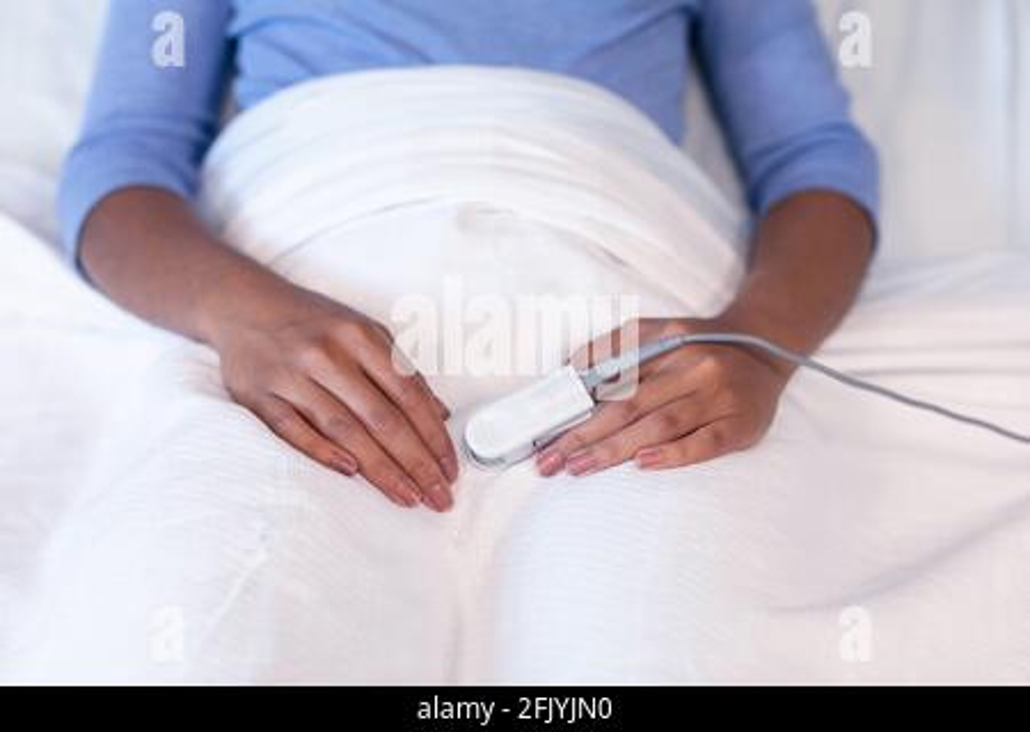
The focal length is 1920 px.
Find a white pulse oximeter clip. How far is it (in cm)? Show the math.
Location: (527, 419)
Endpoints: (468, 454), (584, 387)
Size in the image = sqrt((584 - 468)^2 + (454 - 387)^2) = 134 px
True size: about 6.2 cm
Depth = focal length * true size / size in the image = 1920 * 6.2 / 134 = 88.8 cm
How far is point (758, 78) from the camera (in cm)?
109.8
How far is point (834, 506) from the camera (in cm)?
91.2
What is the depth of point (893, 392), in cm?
96.9
